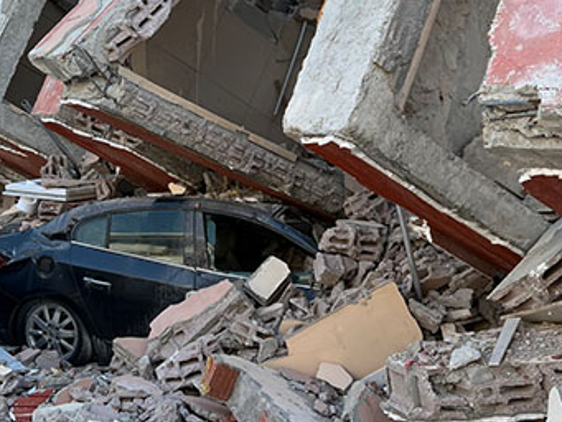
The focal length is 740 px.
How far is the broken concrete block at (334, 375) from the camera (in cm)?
503.5
